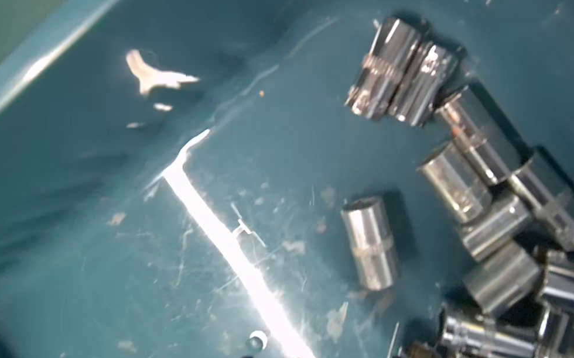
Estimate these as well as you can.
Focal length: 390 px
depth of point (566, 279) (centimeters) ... 10.5
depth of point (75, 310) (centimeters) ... 14.9
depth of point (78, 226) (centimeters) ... 14.1
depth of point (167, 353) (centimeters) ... 14.6
